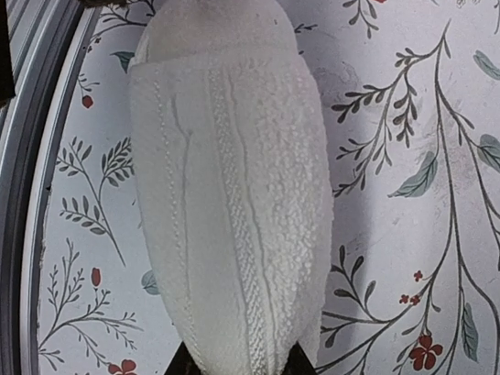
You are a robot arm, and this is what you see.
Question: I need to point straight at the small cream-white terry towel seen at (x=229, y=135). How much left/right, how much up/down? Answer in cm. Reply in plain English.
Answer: The offset is 0.3 centimeters to the left and 6.7 centimeters up.

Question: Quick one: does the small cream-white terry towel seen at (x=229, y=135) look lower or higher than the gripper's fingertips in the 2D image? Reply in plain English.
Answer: The small cream-white terry towel seen at (x=229, y=135) is higher in the 2D image.

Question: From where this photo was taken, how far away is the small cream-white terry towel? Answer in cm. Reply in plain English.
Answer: It's 7.1 centimeters away.

